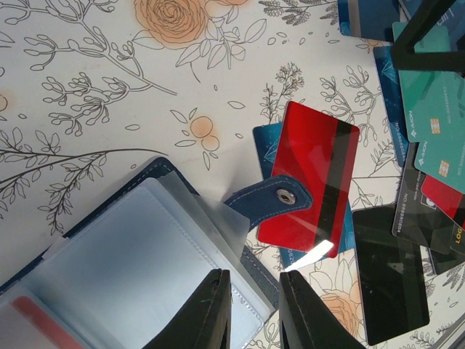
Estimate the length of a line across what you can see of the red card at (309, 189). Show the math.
Real size ≈ 8.4 cm
Edges: (296, 249), (327, 115)
Size in the image = √((327 − 296)² + (249 − 115)²) = 138 px
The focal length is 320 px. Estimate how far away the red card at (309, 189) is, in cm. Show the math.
Distance from the camera = focal length × real size ÷ size in the image = 320 × 8.4 ÷ 138 = 19.5 cm
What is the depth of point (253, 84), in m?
0.183
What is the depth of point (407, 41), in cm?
18.7
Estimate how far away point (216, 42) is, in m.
0.177
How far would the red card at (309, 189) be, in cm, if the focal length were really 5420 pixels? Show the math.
Distance from the camera = focal length × real size ÷ size in the image = 5420 × 8.4 ÷ 138 = 329.9 cm
